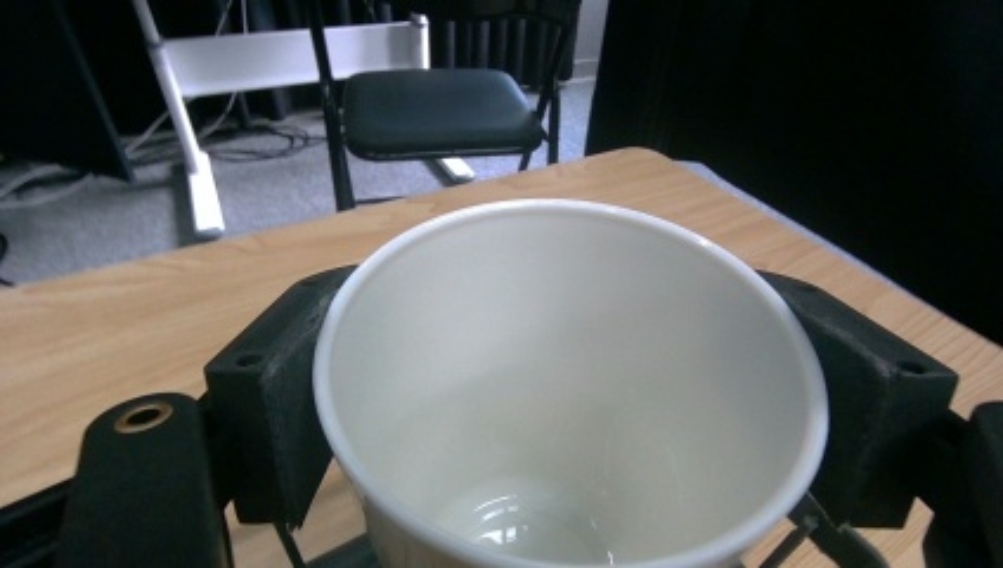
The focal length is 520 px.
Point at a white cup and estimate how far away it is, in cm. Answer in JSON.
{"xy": [568, 386], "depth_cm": 11.3}
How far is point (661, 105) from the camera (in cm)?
117.9
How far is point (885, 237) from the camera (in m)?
1.018
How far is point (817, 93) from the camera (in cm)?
105.4
